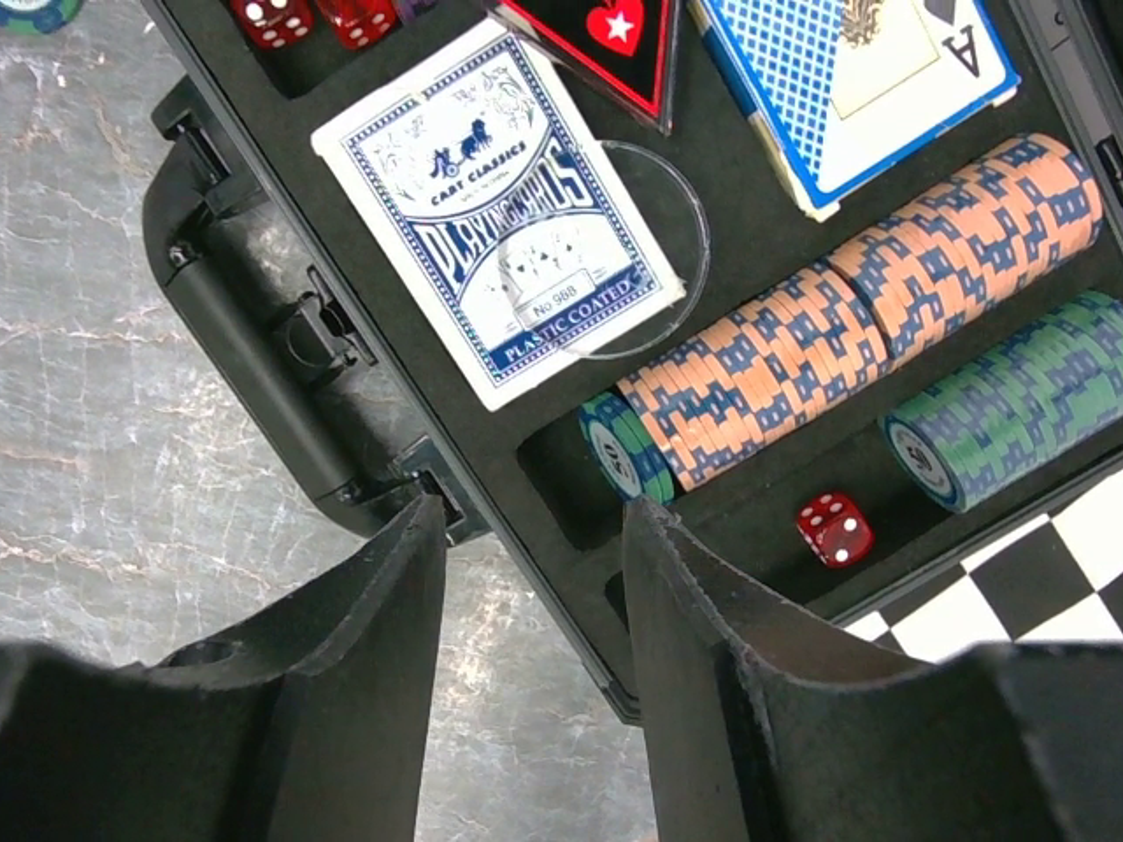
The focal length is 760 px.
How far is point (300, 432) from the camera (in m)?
0.26
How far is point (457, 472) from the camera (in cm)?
22.9
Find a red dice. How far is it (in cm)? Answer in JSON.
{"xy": [832, 521], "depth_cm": 24.3}
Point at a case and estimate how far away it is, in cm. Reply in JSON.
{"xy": [1122, 95], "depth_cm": 21.2}
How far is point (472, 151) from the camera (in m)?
0.21
